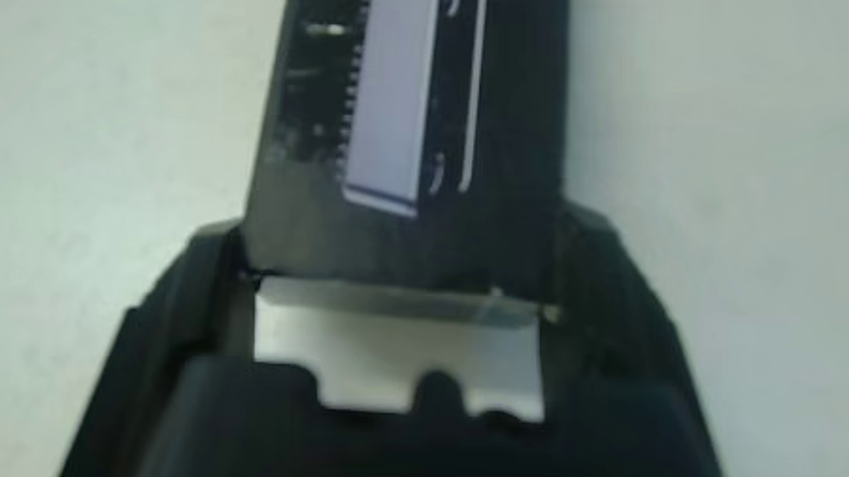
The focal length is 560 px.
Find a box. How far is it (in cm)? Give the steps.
Location: (408, 180)
Endpoints: (278, 45), (564, 71)
Span in pixels = sqrt((564 - 278)^2 + (71 - 45)^2) = 287 px
Real span ≈ 5.3 cm
Depth = focal length * real span / span in pixels = 560 * 5.3 / 287 = 10.3 cm
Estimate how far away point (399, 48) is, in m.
0.10
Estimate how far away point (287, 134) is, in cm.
10.0
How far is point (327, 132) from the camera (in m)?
0.10
